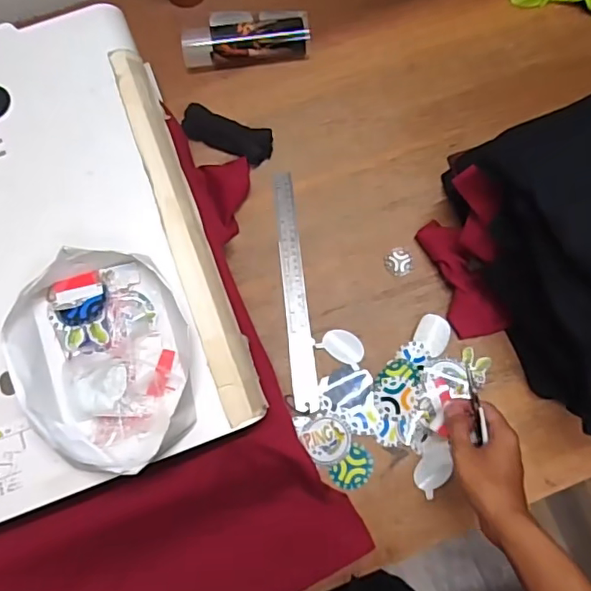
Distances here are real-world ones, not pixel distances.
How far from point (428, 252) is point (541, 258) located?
0.179m

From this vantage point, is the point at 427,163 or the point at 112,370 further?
the point at 427,163

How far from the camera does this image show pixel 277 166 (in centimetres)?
75.0

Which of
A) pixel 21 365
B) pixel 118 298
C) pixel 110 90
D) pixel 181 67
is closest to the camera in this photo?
pixel 21 365

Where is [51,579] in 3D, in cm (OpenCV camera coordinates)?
(-26.9, 31.2, 59.1)

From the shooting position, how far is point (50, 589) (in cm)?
59.3

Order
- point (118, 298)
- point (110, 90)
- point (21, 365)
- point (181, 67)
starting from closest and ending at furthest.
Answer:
1. point (21, 365)
2. point (118, 298)
3. point (110, 90)
4. point (181, 67)

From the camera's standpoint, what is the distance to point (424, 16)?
2.631 ft

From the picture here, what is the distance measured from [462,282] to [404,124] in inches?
9.82

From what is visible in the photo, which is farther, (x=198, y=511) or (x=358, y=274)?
(x=358, y=274)

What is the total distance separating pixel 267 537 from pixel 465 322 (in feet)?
1.177

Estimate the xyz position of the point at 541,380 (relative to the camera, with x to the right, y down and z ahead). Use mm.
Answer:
(300, 104, 655)

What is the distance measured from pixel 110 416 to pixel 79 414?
0.029m

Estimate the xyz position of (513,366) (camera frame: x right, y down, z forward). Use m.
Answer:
(0.276, 0.089, 0.680)

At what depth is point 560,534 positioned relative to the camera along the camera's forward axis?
4.384ft

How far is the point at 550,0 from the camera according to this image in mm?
793

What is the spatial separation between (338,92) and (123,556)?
0.665 meters

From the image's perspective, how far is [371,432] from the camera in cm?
66.5

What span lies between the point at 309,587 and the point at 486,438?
10.60 inches

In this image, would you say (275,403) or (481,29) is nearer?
(275,403)

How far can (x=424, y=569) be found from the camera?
4.420 feet

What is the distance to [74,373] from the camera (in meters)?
0.511

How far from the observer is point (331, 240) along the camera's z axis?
72.3cm
